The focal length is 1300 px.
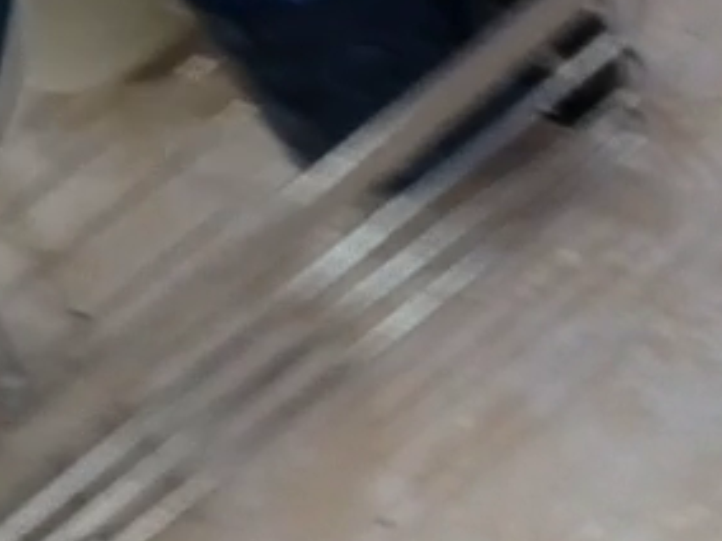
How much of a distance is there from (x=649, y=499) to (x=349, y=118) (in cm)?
12.7

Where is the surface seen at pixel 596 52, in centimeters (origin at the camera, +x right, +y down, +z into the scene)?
(6.1, -5.7, 33.2)

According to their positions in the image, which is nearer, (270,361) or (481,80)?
(481,80)

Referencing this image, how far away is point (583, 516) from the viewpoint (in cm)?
33.4

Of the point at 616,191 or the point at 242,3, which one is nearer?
the point at 242,3

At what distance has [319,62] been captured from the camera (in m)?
0.322

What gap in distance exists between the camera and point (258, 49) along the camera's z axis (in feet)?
1.058

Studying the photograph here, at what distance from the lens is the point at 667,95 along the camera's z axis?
38.4 cm

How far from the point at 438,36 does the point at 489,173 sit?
0.077 meters

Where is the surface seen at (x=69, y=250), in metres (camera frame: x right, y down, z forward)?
(-0.100, -0.007, 0.446)

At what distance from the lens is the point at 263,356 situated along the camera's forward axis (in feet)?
1.298

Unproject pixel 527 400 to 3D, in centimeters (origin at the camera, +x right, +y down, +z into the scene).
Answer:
(4.6, 3.6, 35.5)

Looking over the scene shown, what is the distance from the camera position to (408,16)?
31.7 cm

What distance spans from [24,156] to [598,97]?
0.232 metres

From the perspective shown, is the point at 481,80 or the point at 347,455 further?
the point at 347,455

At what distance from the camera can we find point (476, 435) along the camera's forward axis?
35.6 centimetres

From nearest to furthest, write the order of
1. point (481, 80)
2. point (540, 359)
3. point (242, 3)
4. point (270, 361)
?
point (481, 80) < point (242, 3) < point (540, 359) < point (270, 361)

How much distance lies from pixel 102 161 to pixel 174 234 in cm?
4.9

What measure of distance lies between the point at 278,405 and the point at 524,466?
0.080m

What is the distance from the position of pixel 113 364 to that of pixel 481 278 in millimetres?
137

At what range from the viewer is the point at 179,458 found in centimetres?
39.0

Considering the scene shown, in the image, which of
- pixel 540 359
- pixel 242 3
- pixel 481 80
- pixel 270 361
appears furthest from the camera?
pixel 270 361

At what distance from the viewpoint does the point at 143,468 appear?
1.291 ft
